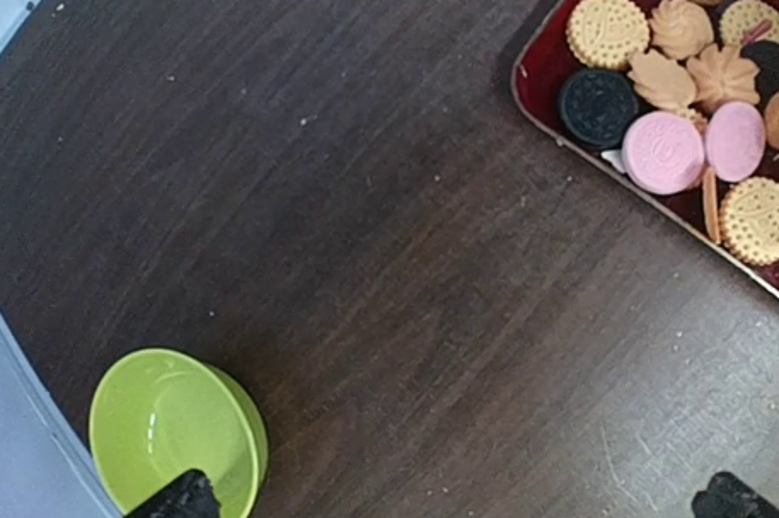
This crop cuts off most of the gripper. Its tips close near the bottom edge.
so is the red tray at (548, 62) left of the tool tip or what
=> no
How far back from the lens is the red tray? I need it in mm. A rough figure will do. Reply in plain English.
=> Around 319 mm.
